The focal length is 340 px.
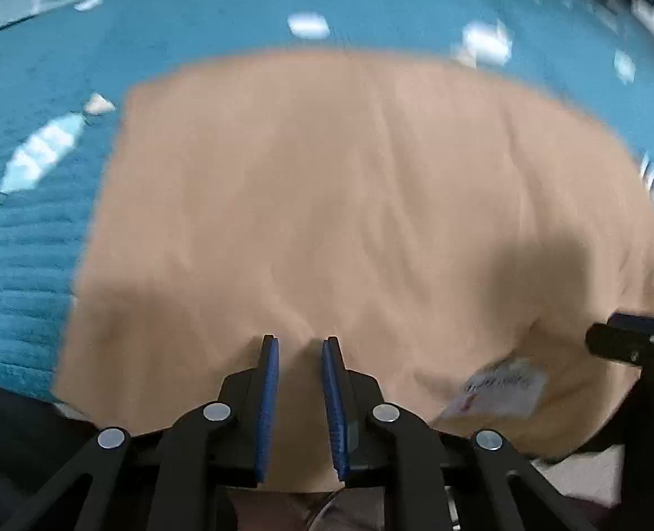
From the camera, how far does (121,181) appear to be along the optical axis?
152 mm

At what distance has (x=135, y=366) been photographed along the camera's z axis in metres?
0.118

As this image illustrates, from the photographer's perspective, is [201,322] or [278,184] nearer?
[201,322]

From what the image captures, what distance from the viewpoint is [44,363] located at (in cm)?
15.3

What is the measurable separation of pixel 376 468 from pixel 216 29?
0.389m

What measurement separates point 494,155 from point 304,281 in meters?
0.133

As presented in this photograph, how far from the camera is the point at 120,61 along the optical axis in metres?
0.258

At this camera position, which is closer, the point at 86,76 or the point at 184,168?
the point at 184,168

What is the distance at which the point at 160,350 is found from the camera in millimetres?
122

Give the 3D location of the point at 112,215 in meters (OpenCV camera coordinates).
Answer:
(-0.105, -0.025, 0.144)

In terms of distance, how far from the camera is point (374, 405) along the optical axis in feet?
0.273

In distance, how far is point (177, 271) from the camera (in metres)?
0.136

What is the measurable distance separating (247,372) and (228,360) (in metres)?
0.032

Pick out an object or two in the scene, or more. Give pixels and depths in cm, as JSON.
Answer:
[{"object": "tan garment", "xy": [354, 215], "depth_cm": 15.3}]

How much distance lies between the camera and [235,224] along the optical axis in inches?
5.76

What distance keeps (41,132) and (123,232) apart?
211mm

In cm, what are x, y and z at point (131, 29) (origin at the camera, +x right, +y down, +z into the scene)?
(-22.1, -27.8, 28.1)

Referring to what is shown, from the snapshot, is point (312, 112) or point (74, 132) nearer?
point (312, 112)
